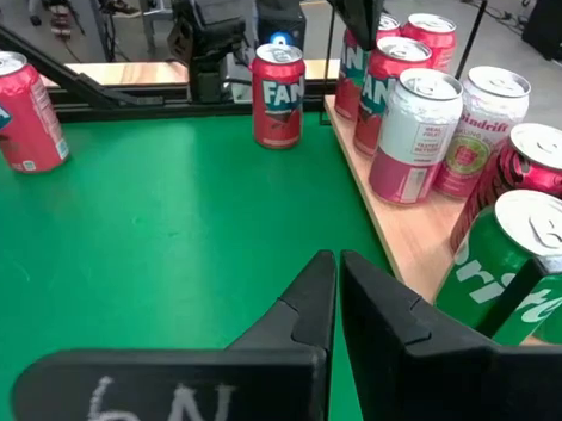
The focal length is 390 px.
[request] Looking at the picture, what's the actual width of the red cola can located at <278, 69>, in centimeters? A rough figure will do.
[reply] approximately 6cm
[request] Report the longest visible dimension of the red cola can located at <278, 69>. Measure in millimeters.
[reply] approximately 127mm
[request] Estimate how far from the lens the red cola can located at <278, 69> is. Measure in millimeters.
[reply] approximately 443mm
